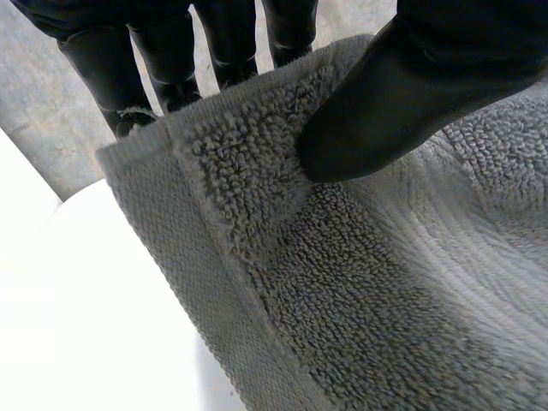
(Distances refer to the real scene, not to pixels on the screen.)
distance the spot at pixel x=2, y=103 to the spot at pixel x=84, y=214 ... 24 cm
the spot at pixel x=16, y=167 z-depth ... 54 cm
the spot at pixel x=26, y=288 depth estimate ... 37 cm
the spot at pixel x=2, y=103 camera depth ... 54 cm
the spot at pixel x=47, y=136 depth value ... 58 cm
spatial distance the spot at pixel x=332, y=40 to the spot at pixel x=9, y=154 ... 59 cm
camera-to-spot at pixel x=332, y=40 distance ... 64 cm
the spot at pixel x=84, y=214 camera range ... 50 cm
